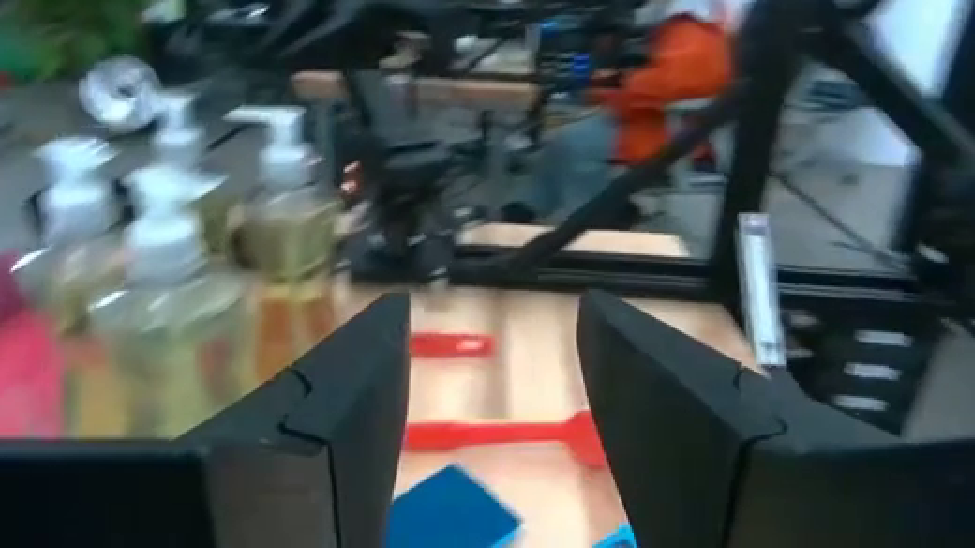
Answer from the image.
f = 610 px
Prompt: Which horizontal side of the robot's hand does the red brush at (432, 436) occupy in the photo?
(A) right
(B) left
Response: (B) left

Prompt: Gripper should back off from the blue sponge at (445, 513). Down or up in the image?
(A) up
(B) down
Response: (A) up

